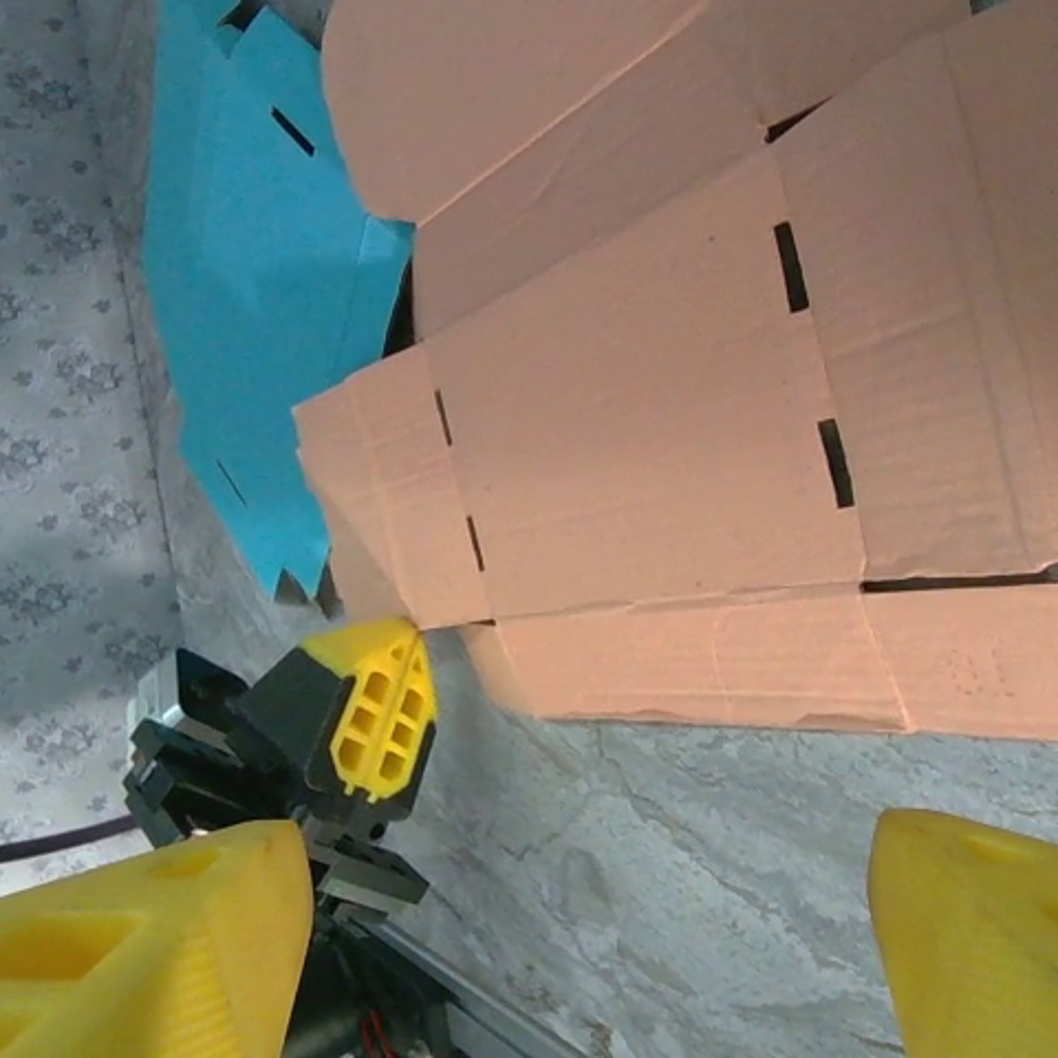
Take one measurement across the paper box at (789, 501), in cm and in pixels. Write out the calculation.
True size: about 14.2 cm
Endpoints: (789, 128), (789, 726)
Apparent size = 726 - 128 = 598 px
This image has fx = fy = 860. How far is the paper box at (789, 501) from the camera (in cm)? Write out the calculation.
Depth = focal length * true size / apparent size = 860 * 14.2 / 598 = 20.4 cm
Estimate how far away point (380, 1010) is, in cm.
46.1
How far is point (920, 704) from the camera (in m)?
0.193
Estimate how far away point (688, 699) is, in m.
0.244
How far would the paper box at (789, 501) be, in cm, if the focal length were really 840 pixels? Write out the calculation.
Depth = focal length * true size / apparent size = 840 * 14.2 / 598 = 19.9 cm
